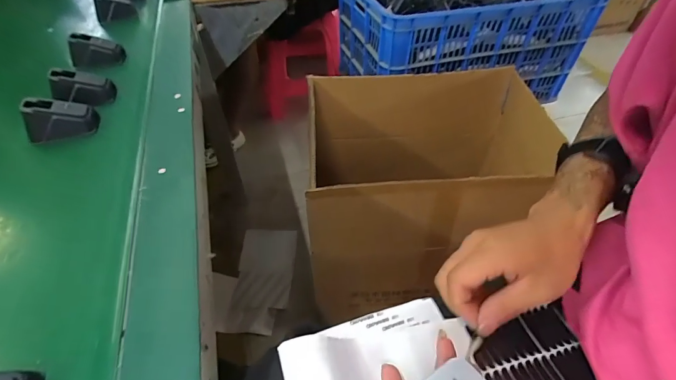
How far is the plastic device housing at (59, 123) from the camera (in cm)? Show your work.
Edges: (23, 120), (100, 120)
Actual span: about 9.0 cm
Span in the image = 100 - 23 = 77 px
Focal length: about 360 px
Depth = focal length * actual span / span in the image = 360 * 9.0 / 77 = 42.1 cm
